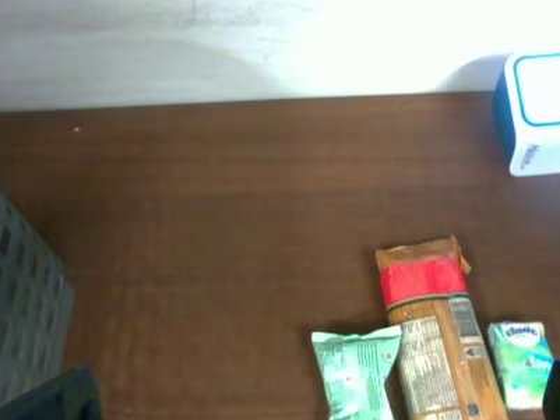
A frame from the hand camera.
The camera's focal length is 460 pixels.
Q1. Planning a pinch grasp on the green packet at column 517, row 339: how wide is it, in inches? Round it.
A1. Roughly 2 in

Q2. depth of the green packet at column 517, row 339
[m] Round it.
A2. Roughly 0.42 m

